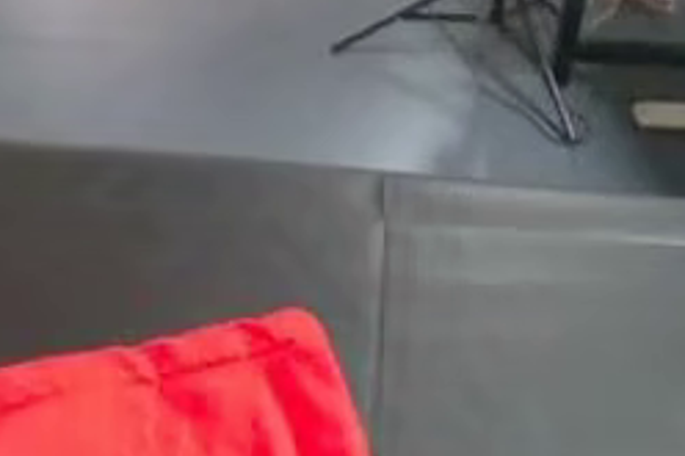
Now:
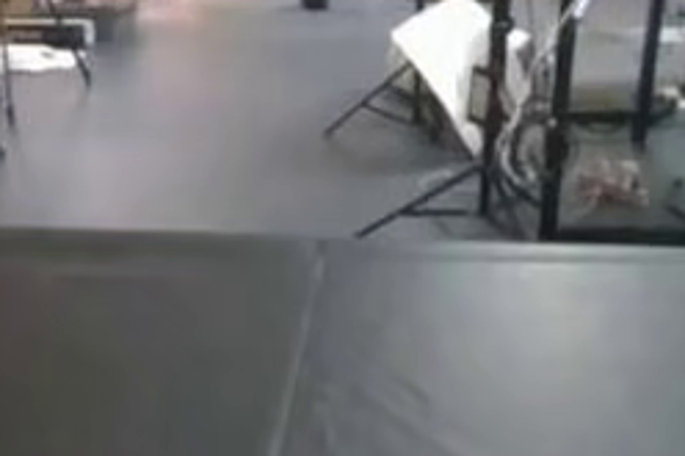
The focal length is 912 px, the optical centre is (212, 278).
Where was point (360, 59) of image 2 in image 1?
out of view
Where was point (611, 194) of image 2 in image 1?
out of view
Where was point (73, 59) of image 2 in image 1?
out of view
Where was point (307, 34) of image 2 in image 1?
out of view
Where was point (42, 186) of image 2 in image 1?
out of view
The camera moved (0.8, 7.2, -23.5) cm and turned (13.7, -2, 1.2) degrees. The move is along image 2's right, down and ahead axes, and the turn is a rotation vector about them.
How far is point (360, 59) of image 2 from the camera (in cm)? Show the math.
In image 1: out of view, so can't triangulate
Depth by eye ≈ 441.8 cm
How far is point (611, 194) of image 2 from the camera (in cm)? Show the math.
In image 1: out of view, so can't triangulate
Depth by eye ≈ 262.6 cm
